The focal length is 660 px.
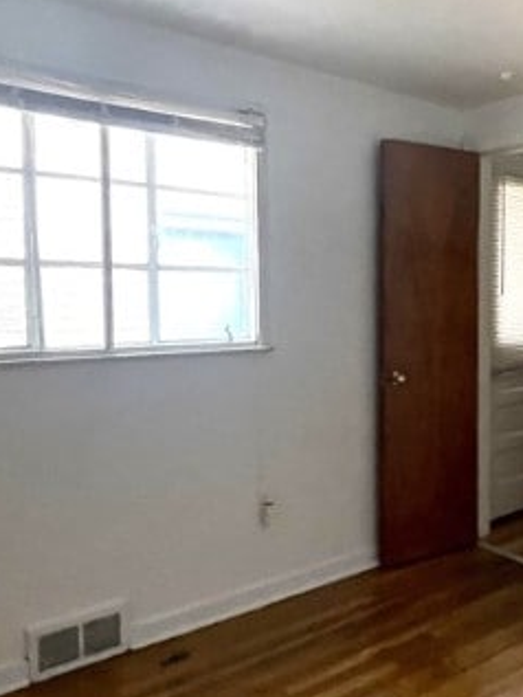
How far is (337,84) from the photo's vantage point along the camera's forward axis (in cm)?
311

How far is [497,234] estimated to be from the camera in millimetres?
3591

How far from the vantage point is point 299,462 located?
3133 millimetres

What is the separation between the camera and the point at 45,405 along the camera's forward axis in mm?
2553

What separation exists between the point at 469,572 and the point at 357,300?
1486mm

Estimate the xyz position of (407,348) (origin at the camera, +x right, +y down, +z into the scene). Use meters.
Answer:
(0.77, 0.00, 3.29)

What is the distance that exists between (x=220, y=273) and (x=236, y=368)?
412 mm

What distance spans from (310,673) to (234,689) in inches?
10.9

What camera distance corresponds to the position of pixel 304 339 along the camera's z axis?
311 cm

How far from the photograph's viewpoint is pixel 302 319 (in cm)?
309

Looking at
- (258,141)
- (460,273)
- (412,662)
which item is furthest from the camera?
(460,273)

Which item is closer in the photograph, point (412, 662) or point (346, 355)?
point (412, 662)

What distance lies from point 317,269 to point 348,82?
3.01 feet

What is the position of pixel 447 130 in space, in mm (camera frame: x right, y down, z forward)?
(1040, -1192, 3485)

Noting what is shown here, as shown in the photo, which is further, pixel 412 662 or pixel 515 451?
pixel 515 451

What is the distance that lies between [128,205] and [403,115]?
1.54 m

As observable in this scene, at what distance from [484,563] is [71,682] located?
1989 millimetres

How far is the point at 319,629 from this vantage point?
9.06 ft

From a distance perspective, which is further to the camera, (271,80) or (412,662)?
(271,80)

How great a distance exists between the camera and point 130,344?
2.71 m

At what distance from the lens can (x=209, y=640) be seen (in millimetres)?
2761

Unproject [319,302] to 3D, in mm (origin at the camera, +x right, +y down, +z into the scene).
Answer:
(306, -220, 3137)

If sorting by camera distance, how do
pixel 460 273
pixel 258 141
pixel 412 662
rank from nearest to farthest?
pixel 412 662 → pixel 258 141 → pixel 460 273
